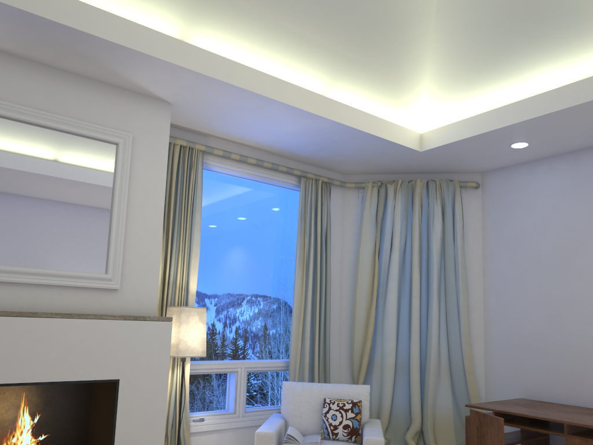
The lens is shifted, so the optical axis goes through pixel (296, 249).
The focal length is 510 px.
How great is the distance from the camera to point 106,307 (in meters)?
2.94

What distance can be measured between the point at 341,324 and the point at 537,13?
2765mm

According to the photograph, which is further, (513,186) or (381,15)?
(513,186)

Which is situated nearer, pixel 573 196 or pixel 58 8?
pixel 58 8

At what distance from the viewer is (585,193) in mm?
3843

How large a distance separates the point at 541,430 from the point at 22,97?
3.58m

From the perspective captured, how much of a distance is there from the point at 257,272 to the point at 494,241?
80.4 inches

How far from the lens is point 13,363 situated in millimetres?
2546

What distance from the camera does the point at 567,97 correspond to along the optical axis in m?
3.19

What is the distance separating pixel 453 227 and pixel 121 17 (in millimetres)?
3039

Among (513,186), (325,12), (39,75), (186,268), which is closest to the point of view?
(39,75)

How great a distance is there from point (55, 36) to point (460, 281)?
344 cm

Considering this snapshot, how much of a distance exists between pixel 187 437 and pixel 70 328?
127 cm

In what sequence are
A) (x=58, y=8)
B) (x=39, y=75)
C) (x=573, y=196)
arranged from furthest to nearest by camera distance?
(x=573, y=196)
(x=39, y=75)
(x=58, y=8)

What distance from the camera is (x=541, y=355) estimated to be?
156 inches

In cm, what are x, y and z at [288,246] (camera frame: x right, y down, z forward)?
(-7, -3, 437)

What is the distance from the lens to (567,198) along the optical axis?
394 cm

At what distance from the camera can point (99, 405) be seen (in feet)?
10.0

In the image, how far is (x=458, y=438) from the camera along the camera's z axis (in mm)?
4173

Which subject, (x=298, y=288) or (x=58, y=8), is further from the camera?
(x=298, y=288)

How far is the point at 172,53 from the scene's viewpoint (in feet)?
9.19

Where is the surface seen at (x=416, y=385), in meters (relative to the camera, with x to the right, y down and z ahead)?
(0.99, 1.12, 4.24)

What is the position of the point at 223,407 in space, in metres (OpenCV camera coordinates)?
(-0.54, 1.16, 3.79)
